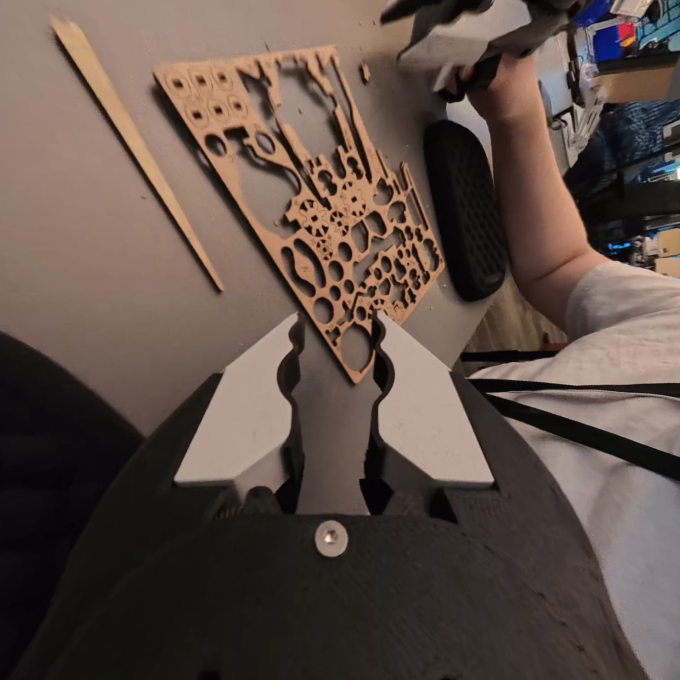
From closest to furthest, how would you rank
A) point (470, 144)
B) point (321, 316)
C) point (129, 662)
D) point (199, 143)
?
point (129, 662)
point (199, 143)
point (321, 316)
point (470, 144)

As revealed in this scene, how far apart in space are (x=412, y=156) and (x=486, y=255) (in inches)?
5.14

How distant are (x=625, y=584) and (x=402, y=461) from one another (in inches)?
8.66

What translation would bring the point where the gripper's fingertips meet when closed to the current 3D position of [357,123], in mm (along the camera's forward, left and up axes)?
(50, -13, 139)

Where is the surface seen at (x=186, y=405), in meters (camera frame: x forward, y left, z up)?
(0.082, 0.044, -0.019)

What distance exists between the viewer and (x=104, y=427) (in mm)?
95

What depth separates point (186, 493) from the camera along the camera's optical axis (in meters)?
0.061

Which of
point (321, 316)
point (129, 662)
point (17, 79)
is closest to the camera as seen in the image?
point (129, 662)

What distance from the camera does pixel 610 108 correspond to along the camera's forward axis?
1.409 meters

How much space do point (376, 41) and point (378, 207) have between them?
0.149 m

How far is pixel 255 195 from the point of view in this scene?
5.97 inches

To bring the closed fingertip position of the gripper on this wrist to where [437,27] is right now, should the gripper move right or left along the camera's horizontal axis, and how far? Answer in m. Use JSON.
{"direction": "right", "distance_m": 0.068}

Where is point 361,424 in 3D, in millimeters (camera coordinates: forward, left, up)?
(192, -14, -57)

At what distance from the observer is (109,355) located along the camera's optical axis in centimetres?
10.6

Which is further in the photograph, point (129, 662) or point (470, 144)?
point (470, 144)

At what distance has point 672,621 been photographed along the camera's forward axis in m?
0.155

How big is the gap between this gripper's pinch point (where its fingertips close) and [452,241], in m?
0.188

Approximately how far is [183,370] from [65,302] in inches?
1.78

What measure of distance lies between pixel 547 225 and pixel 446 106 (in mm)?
189

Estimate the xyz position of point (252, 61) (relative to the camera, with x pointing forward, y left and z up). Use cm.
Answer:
(14.9, 4.6, 14.6)

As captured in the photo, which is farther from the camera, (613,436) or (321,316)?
(613,436)

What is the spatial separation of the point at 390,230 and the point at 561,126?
1011 millimetres

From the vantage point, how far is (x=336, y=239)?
18.4 centimetres

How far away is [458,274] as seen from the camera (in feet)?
0.946

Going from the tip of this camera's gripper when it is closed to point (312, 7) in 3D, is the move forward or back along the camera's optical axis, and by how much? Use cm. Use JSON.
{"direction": "forward", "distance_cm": 3.7}

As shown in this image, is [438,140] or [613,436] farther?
[438,140]

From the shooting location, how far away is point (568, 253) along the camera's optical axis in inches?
14.61
